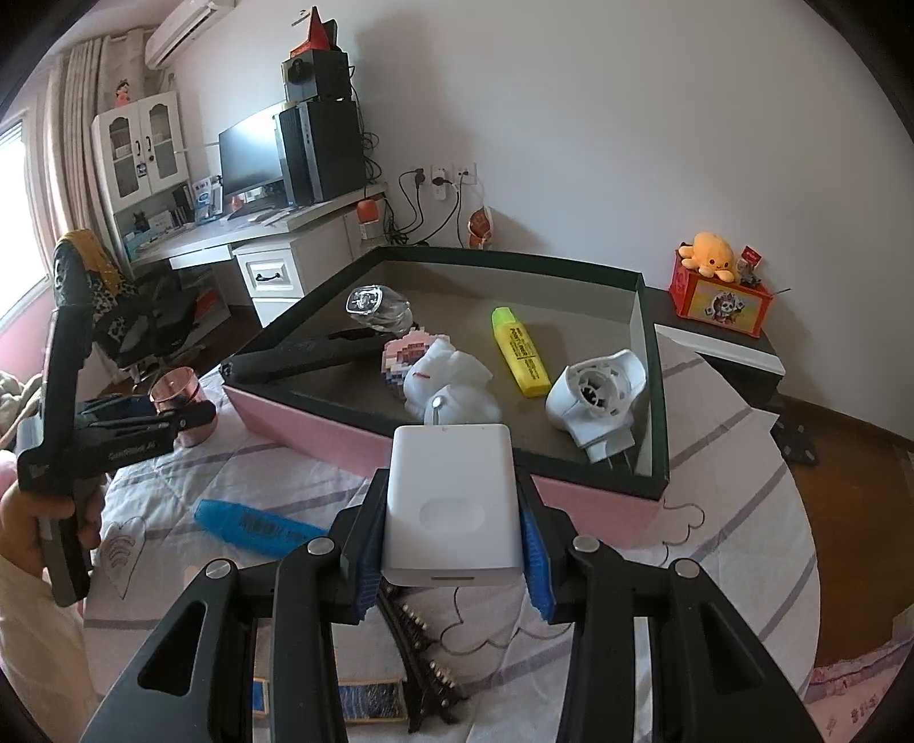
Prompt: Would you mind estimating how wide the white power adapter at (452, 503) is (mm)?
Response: Roughly 36 millimeters.

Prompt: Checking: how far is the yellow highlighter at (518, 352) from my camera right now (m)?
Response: Roughly 0.259 meters.

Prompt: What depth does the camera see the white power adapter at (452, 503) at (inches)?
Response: Roughly 3.7 inches.

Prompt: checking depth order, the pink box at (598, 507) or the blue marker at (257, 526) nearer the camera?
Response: The pink box.

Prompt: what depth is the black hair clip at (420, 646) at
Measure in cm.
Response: Roughly 12.3 centimeters.

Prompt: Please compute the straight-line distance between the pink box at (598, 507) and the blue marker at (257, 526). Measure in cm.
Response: Roughly 17.5 centimeters.

